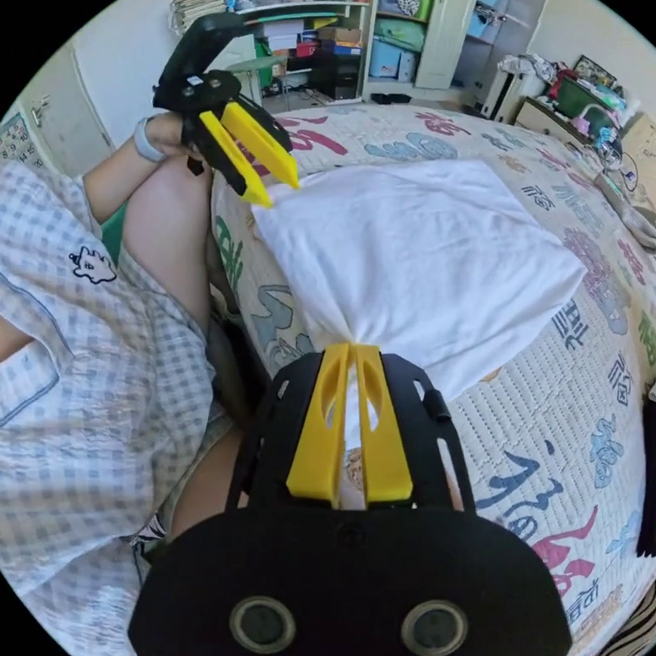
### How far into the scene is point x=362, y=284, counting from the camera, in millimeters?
The depth is 172 mm.

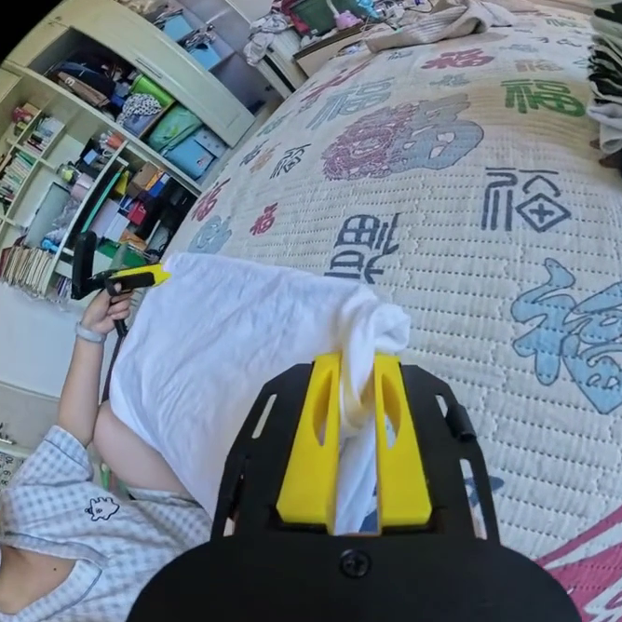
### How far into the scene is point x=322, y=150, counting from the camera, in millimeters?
The depth is 284 mm.

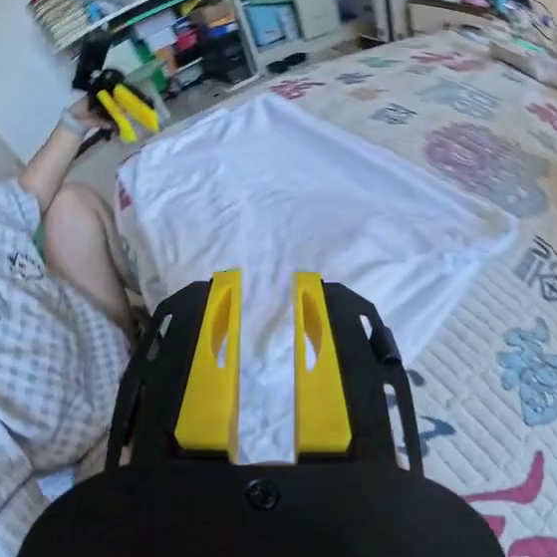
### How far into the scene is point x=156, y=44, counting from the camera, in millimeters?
The depth is 1299 mm.

